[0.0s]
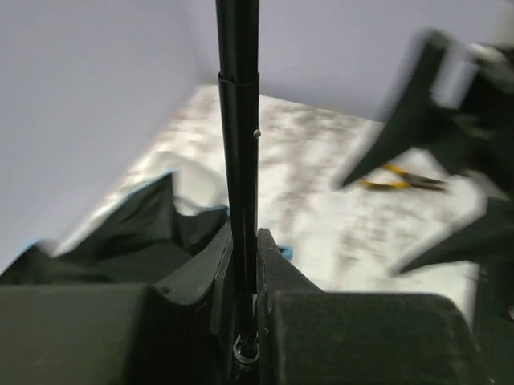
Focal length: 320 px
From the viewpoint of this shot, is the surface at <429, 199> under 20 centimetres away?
No
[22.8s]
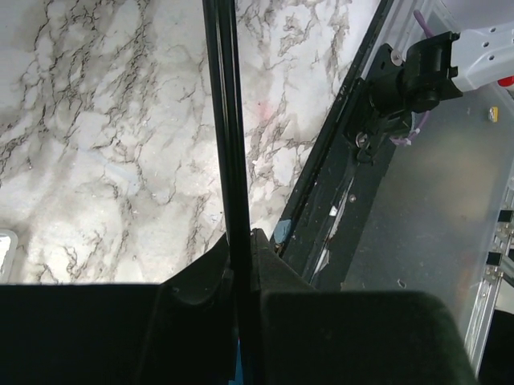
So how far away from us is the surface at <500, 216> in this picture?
73 centimetres
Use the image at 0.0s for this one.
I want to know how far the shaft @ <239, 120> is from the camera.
7 centimetres
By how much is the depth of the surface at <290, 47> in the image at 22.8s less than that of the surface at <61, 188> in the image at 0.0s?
13 centimetres
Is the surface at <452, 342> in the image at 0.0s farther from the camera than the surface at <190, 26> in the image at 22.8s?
No
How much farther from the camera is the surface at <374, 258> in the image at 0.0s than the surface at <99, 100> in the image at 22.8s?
21 centimetres
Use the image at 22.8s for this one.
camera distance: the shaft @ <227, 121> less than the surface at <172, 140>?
Yes
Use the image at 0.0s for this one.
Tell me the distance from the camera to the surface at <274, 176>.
68 centimetres
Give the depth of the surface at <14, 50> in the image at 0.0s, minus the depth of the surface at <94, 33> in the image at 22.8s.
12 centimetres
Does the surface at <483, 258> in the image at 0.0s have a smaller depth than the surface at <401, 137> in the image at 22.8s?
Yes
